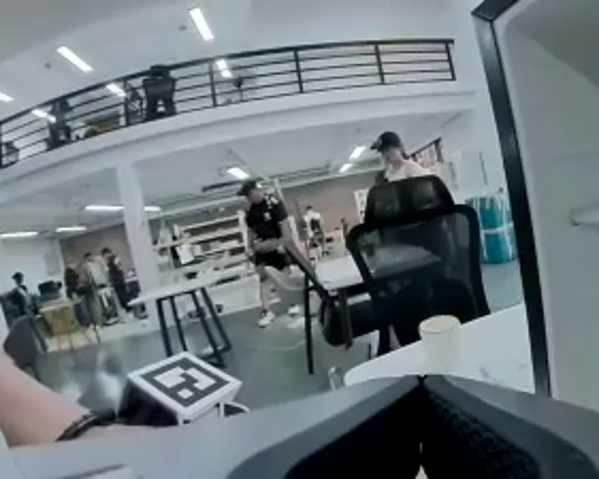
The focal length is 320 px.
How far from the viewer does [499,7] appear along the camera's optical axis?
0.16 metres

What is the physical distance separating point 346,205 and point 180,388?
5433 millimetres

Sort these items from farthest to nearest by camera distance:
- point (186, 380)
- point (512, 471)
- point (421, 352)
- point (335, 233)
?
point (335, 233)
point (421, 352)
point (186, 380)
point (512, 471)

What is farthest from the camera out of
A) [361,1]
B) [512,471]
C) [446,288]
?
[361,1]

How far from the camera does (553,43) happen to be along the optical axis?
16.4 centimetres

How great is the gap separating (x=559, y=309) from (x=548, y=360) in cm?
4.4

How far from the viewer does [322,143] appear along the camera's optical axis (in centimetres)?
503.5

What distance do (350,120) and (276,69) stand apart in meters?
1.27

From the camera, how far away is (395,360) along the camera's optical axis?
0.66 meters

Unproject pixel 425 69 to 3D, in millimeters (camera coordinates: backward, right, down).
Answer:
(-4184, 1709, -2563)

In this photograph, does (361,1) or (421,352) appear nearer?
(421,352)

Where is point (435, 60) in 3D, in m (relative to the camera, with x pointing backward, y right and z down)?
(-4.133, 1.866, -2.718)

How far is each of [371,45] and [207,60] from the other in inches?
91.17

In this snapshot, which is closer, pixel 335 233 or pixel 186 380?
pixel 186 380

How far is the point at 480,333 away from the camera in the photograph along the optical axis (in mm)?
631

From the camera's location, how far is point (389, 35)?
4144 mm

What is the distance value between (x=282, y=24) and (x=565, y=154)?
16.492ft

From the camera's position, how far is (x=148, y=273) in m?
5.06

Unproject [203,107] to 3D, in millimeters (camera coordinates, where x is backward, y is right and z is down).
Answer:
(-4460, -1379, -1758)

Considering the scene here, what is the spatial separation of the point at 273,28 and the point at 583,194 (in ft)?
16.54

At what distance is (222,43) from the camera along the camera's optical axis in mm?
4354

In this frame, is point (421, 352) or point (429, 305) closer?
point (421, 352)

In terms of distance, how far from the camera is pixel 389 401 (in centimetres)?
8.5
